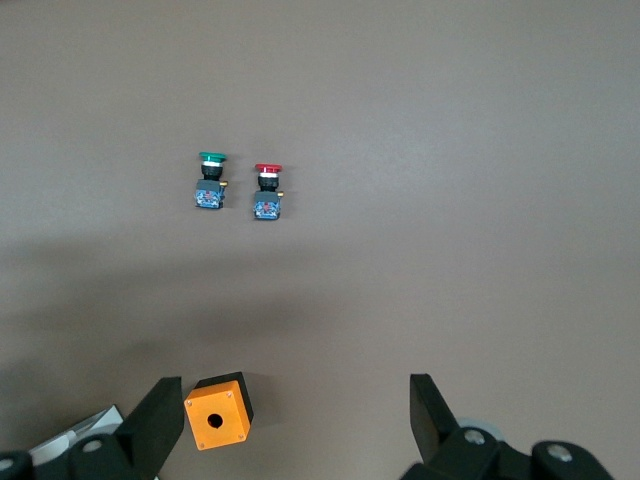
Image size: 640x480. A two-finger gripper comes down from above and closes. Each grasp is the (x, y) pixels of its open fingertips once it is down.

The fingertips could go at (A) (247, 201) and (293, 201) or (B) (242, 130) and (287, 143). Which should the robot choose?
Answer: A

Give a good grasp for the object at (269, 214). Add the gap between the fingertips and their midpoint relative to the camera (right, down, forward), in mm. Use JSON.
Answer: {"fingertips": [[251, 190], [290, 193]], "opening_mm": 58, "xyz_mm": [-75, -72, 565]}

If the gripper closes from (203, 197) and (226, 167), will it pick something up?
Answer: No

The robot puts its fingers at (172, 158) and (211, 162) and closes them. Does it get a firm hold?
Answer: No

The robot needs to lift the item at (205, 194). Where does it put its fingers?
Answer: [[194, 180], [234, 182]]

